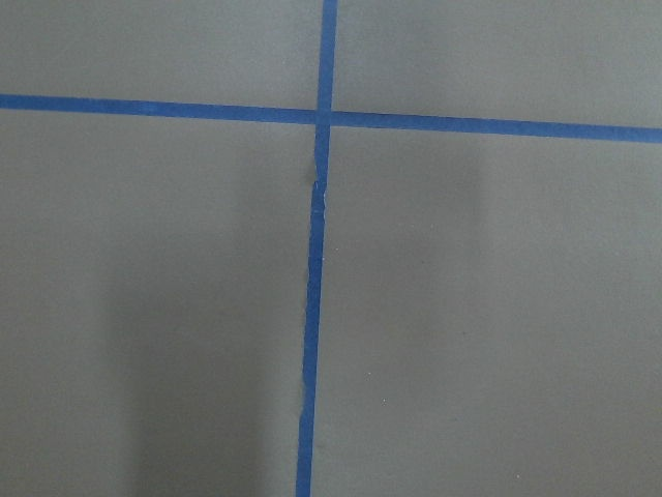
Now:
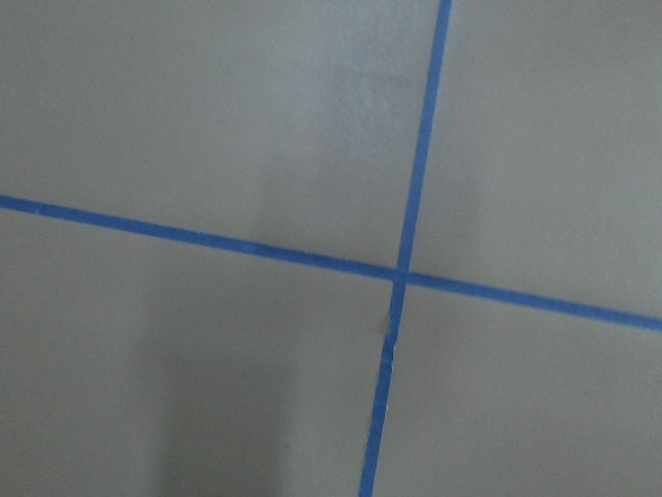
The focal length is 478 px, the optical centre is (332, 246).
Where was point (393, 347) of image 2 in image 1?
[323, 195]
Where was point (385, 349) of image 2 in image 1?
[315, 199]
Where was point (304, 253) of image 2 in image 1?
[212, 106]
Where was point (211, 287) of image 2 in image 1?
[115, 157]
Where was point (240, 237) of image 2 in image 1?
[138, 98]
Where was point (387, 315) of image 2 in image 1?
[313, 162]
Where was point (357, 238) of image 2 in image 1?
[269, 82]
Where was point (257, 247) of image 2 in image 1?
[158, 107]
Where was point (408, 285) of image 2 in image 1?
[332, 126]
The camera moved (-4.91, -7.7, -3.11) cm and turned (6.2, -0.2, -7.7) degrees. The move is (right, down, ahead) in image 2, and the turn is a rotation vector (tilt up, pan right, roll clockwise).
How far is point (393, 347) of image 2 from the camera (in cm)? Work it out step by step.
In image 1: (323, 195)
Lens distortion: small
Corrected for the turn = (323, 195) rotated by (-6.2, 0.2, 7.7) degrees = (328, 246)
Parallax in y = 246 - 347 = -101 px
Pixels from centre = 246 - 246 = 0 px
Depth = (focal length * move down - pixels from centre * move ahead) / parallax = (478 * (-7.7) - 0 * (-3.11)) / (-101) = (-3680.6 - 0) / (-101) = -3680.6 / (-101) = 36.4 cm
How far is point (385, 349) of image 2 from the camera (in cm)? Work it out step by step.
In image 1: (315, 199)
Lens distortion: small
Corrected for the turn = (315, 199) rotated by (-6.2, 0.2, 7.7) degrees = (320, 249)
Parallax in y = 249 - 349 = -100 px
Pixels from centre = 249 - 246 = 3 px
Depth = (focal length * move down - pixels from centre * move ahead) / parallax = (478 * (-7.7) - 3 * (-3.11)) / (-100) = (-3680.6 - (-9.33)) / (-100) = -3671.27 / (-100) = 36.7 cm
